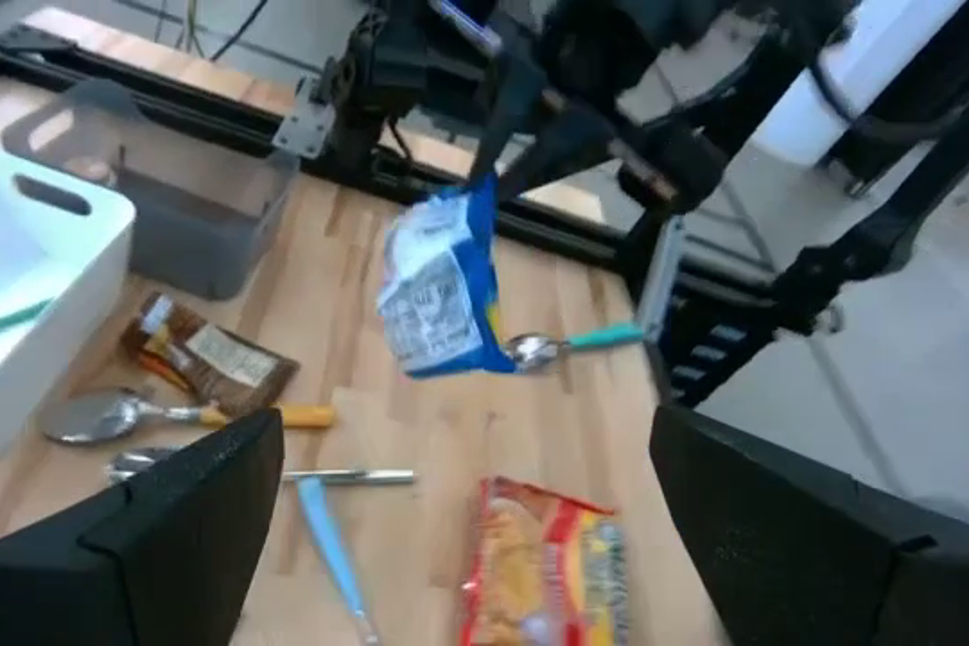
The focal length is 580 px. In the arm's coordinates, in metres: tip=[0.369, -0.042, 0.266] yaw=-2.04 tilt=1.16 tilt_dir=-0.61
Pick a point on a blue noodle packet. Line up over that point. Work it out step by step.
Blue noodle packet: at (438, 298)
Going straight down, the gripper lands: below the picture
Error right in the picture ≈ 0.033 m
Error up in the picture ≈ 0.160 m
Picture right, in the arm's axes = (cos(yaw), sin(yaw)) = (cos(-2.04), sin(-2.04)) = (-0.452, -0.892)
Picture up, in the arm's axes = (-sin(yaw), cos(yaw)) = (0.892, -0.452)
Move = error right × picture right + error up × picture up = 0.033 × (-0.452, -0.892) + 0.160 × (0.892, -0.452) = (0.128, -0.102) m
Goal = tip + move = (0.369, -0.042) + (0.128, -0.102) = (0.497, -0.144) m
Length of the move = √(0.128² + (-0.102)²) = 0.164 m
Lined up before moving (within 0.02 m)? 0.164 ≥ 0.02, so no
